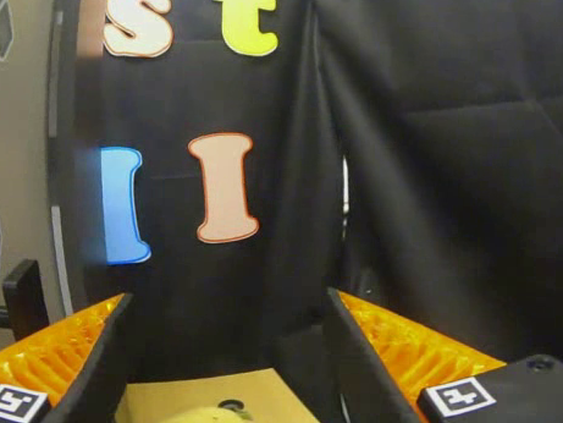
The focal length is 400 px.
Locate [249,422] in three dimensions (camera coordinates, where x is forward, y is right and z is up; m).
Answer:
(0.706, -0.045, -0.505)

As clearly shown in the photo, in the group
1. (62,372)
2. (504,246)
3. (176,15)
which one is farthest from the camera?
(176,15)

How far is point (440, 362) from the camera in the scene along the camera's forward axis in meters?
0.100

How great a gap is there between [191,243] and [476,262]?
0.660 m

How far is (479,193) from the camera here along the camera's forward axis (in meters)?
0.689

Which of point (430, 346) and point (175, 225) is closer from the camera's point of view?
point (430, 346)

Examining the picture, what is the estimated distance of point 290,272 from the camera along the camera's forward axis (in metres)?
1.082

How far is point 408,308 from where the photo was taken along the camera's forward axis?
0.863 metres

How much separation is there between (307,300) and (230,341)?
24.9cm

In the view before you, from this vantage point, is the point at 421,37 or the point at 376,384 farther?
the point at 421,37

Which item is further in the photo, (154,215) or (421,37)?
(154,215)

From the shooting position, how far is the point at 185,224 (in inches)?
37.05

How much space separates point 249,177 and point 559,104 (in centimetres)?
76.3

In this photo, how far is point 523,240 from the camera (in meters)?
0.617

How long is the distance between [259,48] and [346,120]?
343 millimetres

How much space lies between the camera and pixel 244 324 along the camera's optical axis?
1.058 m

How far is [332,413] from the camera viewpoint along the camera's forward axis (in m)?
0.973

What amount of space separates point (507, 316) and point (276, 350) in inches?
25.87

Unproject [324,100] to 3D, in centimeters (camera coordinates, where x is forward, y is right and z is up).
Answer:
(107.6, 12.9, 35.4)

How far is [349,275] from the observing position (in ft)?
3.476

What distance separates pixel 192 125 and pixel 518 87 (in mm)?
749

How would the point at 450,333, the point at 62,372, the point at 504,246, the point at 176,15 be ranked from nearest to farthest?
the point at 62,372, the point at 504,246, the point at 450,333, the point at 176,15

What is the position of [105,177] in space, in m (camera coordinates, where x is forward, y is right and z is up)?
(0.796, -0.386, 0.074)
